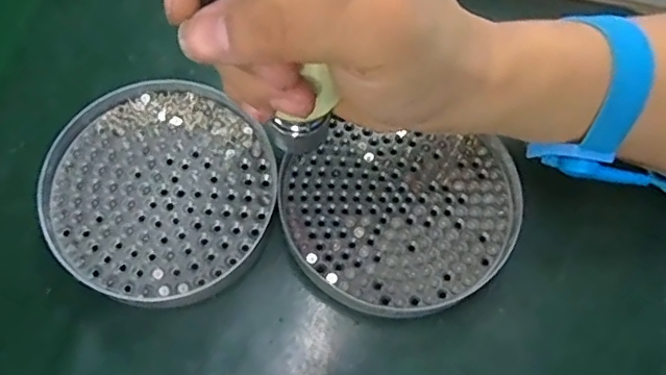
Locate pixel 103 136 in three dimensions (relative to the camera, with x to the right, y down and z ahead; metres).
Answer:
(-0.119, -0.026, 0.299)

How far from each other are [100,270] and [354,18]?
17.8 cm

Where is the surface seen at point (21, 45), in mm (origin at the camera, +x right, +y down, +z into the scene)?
(-180, -82, 330)

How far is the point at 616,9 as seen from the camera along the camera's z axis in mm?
360

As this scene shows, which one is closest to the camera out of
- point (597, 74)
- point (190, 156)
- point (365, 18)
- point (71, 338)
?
point (365, 18)

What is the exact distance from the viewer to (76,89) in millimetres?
312

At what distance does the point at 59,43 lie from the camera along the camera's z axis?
33.0 centimetres

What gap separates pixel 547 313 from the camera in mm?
287

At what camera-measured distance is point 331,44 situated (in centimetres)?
17.6

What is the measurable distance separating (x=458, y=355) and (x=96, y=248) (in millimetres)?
182

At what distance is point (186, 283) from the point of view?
0.898ft

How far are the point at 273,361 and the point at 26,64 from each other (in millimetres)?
218

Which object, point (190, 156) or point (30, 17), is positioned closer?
point (190, 156)

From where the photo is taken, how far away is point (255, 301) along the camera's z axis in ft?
0.915

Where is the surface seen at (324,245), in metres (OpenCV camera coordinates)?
(-0.004, 0.028, 0.284)

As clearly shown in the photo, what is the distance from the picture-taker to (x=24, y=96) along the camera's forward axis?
0.314m

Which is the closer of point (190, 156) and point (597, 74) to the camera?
point (597, 74)

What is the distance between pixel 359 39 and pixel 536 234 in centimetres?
16.9

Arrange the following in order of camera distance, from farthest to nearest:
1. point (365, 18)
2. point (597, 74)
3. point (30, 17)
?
point (30, 17)
point (597, 74)
point (365, 18)

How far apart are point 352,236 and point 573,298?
11.0 centimetres

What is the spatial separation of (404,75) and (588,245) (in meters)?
0.165

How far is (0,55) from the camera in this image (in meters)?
0.328
